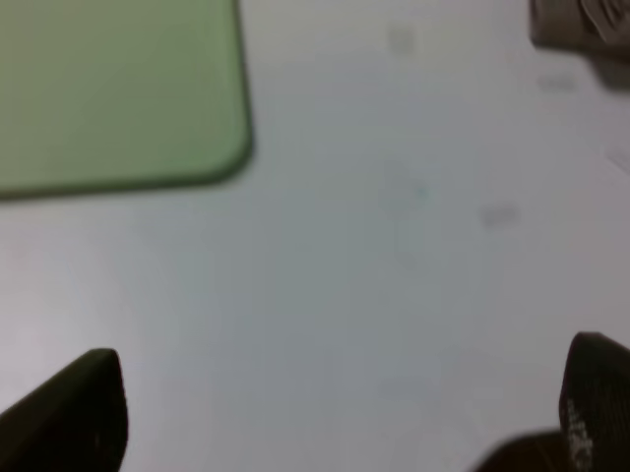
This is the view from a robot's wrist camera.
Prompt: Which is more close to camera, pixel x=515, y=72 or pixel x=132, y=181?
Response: pixel x=132, y=181

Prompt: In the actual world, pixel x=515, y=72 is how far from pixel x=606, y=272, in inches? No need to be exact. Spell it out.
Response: six inches

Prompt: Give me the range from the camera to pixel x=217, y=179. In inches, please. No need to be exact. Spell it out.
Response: fourteen inches

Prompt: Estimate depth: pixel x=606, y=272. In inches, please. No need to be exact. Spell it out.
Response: fourteen inches

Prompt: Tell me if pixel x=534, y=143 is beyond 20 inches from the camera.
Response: no

